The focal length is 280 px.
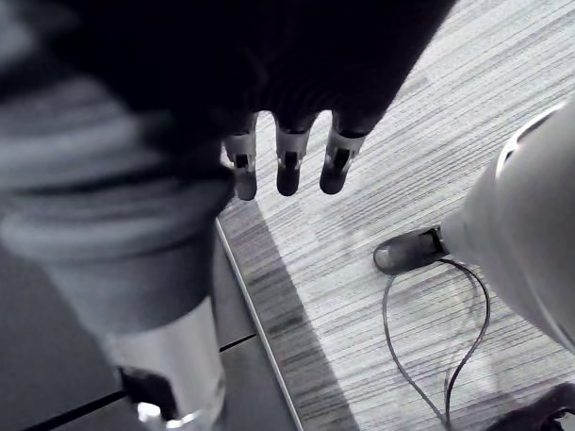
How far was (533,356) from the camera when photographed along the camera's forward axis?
0.454 metres

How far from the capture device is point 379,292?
535 mm

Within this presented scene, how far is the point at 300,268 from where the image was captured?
0.585m

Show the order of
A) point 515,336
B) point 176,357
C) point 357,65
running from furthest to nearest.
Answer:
1. point 515,336
2. point 176,357
3. point 357,65

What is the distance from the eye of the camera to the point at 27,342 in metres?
0.161

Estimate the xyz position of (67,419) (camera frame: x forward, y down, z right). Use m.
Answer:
(0.159, 0.121, -0.130)

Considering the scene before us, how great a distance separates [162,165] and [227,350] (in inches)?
11.95

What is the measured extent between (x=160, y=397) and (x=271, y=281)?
46.7 cm

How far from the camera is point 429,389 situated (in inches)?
19.37

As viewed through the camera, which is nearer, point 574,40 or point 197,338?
point 197,338

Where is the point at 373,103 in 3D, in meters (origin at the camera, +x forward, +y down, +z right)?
(0.080, -0.031, 0.024)

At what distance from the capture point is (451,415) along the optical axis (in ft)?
1.564

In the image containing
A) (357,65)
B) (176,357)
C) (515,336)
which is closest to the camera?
(357,65)

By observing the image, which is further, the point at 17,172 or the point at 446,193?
the point at 446,193

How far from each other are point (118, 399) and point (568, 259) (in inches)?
10.60

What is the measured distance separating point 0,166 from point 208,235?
59mm

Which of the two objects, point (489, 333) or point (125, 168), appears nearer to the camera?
point (125, 168)

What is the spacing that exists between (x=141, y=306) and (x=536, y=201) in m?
0.177

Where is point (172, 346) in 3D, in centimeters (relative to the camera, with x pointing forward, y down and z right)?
(11.8, 5.6, -4.9)

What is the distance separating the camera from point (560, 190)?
124 millimetres

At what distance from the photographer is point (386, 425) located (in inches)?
19.81

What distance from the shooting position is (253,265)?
0.618m

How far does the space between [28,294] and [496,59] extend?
71.4 centimetres
